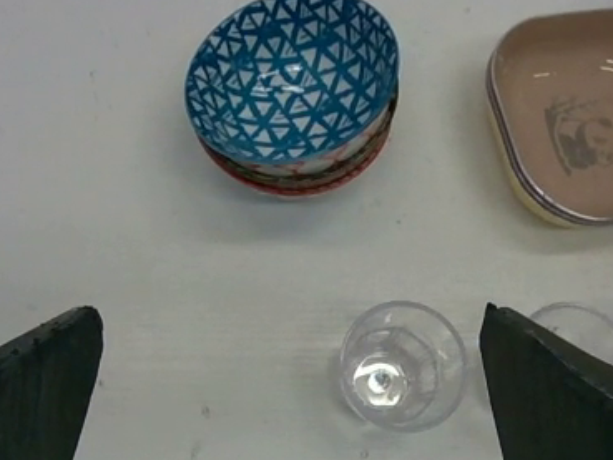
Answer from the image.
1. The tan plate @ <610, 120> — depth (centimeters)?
43.6 cm.
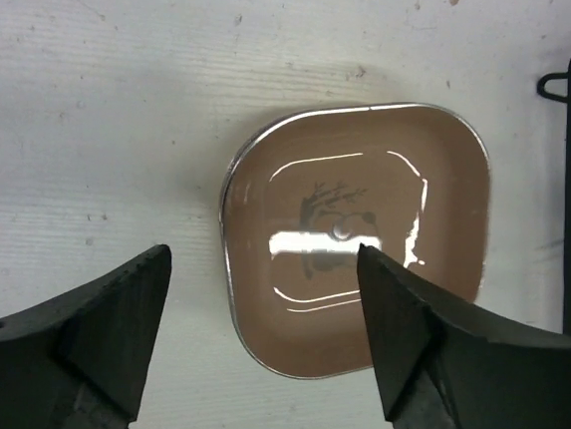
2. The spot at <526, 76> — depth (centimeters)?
24.9 cm.
